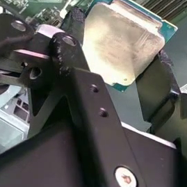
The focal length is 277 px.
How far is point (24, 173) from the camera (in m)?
0.059
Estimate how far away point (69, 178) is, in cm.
6.3
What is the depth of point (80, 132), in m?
0.073
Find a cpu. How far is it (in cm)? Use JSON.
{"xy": [122, 42], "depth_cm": 14.2}
